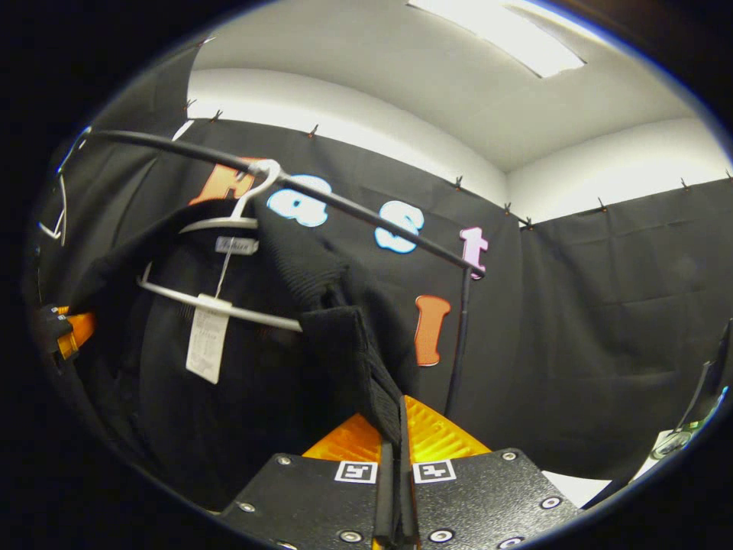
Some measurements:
Which one is more distant from the lens: point [420, 175] or the tag at [205, 344]?
A. point [420, 175]
B. the tag at [205, 344]
A

For this image, determine the depth of the cardigan at [350, 351].
A. 11.3 centimetres
B. 49.9 centimetres
C. 5.3 centimetres
D. 23.7 centimetres
A

So how far away from us is point [192, 291] in this picture?
A. 33.3 centimetres
B. 15.2 centimetres
C. 49.3 centimetres
D. 22.5 centimetres
D

Judging from the image, how far is point [196, 319] from point [192, 230]?
A. 7.9 centimetres
B. 17.7 centimetres
C. 11.8 centimetres
C

For this image, determine the depth of point [252, 229].
A. 12.5 centimetres
B. 23.1 centimetres
B

Any idea how far the cardigan at [350, 351] is from the tag at [205, 344]?
A. 19.6 centimetres
B. 38.2 centimetres
C. 74.3 centimetres
D. 144.6 centimetres
A

In this picture, how far from the camera is point [364, 141]?
A. 142.5 centimetres
B. 432.3 centimetres
C. 752.9 centimetres
D. 248.2 centimetres
A

How far would I have to move to get from point [192, 291] to point [252, 229] in a straight line?
A. 19.1 centimetres
B. 10.8 centimetres
B

